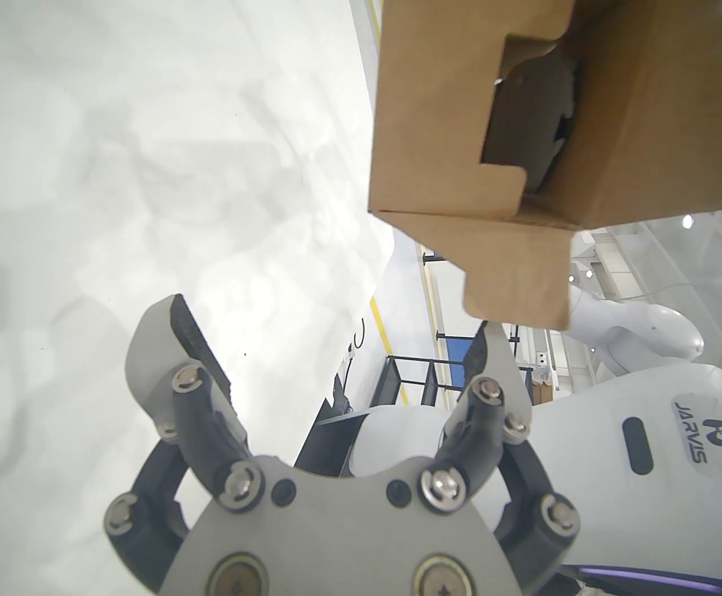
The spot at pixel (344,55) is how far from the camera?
Around 18 inches.
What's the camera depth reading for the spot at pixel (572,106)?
I'd say 4 inches.
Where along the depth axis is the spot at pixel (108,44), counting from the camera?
It's 6 inches away.
